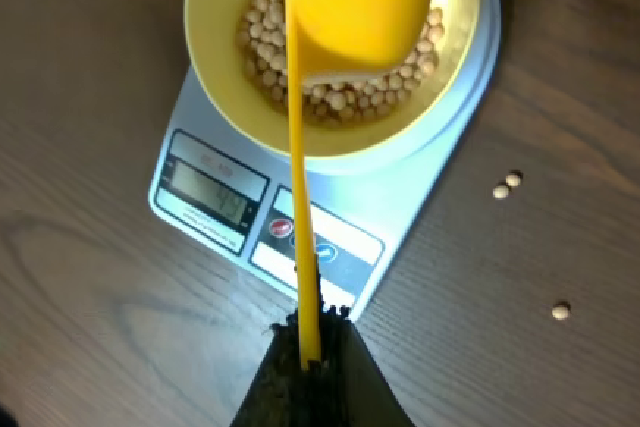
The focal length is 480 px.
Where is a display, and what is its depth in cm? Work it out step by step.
Position in the image: (194, 184)
Endpoints: (173, 170), (243, 213)
Apparent size = √((243 − 173)² + (213 − 170)²) = 82 px
Actual size ≈ 5.2 cm
Depth = focal length × actual size / apparent size = 480 × 5.2 / 82 = 30.4 cm
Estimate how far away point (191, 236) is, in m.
0.300
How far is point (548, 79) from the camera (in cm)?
23.7
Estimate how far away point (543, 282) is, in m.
0.251
